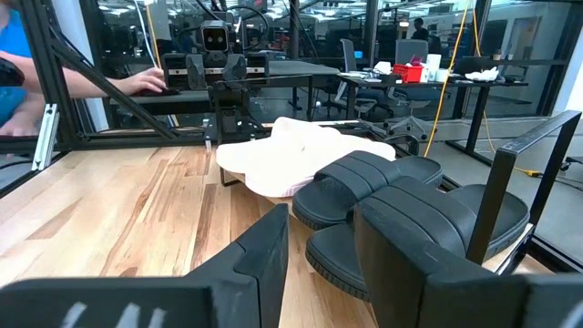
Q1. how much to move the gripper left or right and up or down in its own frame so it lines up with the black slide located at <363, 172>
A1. It's 0.066 meters right and 0.076 meters down.

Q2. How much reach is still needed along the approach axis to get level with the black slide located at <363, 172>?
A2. 0.227 meters or so.

